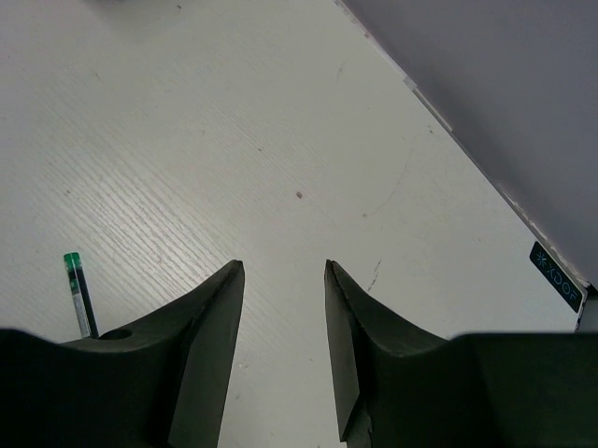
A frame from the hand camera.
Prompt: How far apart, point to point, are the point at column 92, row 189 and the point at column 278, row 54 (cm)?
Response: ~22.5 centimetres

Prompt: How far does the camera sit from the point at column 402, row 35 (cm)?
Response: ~42.8 centimetres

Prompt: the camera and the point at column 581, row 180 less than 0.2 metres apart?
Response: No

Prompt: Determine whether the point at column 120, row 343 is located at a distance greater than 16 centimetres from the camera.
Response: No

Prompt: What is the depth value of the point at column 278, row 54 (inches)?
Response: ~14.7 inches

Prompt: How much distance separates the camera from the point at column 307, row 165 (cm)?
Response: ~35.7 centimetres

